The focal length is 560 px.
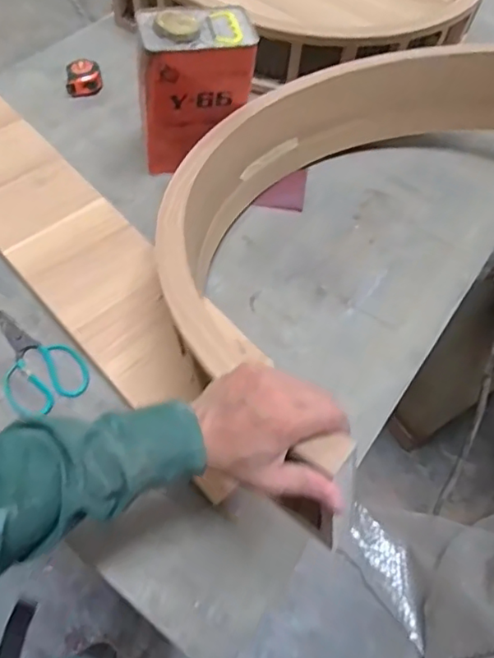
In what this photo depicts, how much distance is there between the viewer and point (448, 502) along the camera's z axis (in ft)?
5.10

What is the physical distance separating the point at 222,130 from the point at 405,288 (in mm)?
378

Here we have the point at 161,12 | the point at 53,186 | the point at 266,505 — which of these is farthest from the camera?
the point at 53,186

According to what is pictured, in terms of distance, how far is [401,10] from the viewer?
5.219 feet

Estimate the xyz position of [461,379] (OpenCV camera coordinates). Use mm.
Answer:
(451, 102, 1215)

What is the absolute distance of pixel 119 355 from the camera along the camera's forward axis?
0.76 metres

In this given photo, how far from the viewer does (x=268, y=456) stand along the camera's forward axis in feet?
1.41

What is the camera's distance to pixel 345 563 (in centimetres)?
139.5

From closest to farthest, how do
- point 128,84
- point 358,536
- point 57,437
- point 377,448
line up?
point 57,437 → point 128,84 → point 358,536 → point 377,448

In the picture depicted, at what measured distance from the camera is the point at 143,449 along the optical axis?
42.7 cm

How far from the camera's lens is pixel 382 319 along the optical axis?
0.86 meters

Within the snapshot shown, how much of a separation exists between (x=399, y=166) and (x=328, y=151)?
0.14 metres

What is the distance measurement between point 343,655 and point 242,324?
0.93 metres

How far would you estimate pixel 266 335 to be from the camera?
0.82m

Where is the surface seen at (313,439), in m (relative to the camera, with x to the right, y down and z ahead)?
(0.051, 0.085, 0.450)

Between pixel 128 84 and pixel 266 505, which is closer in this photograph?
pixel 266 505

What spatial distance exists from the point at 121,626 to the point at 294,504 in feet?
3.09

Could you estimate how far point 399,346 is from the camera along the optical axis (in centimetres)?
83.8

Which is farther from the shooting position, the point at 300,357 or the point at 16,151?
the point at 16,151

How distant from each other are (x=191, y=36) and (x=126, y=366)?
0.49m

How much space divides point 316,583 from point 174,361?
0.87 meters

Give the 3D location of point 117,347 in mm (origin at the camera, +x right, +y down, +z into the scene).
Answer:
(-176, 25, 763)

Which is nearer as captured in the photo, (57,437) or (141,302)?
(57,437)
